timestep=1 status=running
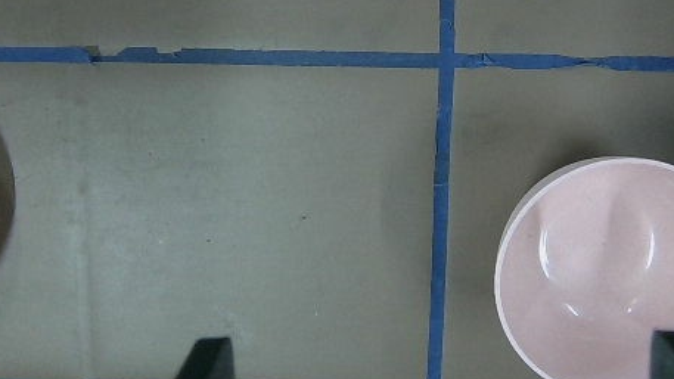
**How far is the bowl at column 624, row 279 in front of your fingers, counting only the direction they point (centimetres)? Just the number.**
29.7

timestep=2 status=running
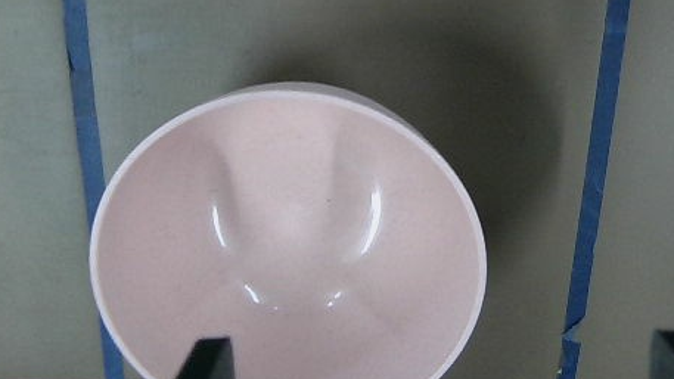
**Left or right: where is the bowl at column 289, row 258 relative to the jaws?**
left

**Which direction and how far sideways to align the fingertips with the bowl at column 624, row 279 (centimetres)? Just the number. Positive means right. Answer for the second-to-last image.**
+14.9

